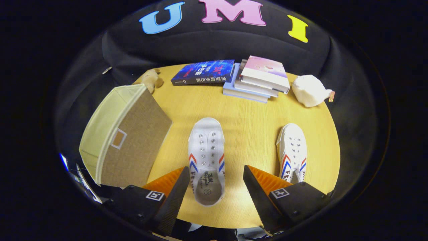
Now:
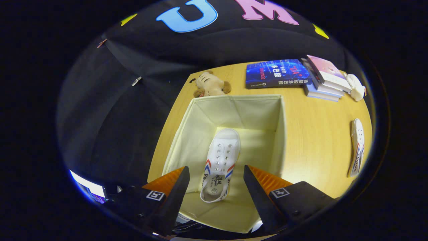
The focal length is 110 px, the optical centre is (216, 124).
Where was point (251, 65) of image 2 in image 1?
[188, 65]
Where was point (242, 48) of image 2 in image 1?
[192, 50]
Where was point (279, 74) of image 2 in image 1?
[200, 72]
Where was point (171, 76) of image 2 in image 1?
[136, 69]
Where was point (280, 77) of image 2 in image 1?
[198, 75]
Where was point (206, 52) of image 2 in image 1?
[162, 51]
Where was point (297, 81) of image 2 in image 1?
[213, 78]
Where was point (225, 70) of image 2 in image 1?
[170, 69]
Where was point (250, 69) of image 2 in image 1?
[184, 68]
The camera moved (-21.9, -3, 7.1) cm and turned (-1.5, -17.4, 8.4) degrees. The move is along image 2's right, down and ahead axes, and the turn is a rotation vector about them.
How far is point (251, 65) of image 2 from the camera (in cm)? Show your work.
In image 1: (188, 65)
Lens distortion: too large to triangulate
Depth by eye ~ 43.4 cm
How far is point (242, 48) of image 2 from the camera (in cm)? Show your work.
In image 1: (192, 50)
Lens distortion: too large to triangulate
Depth by eye ~ 47.3 cm
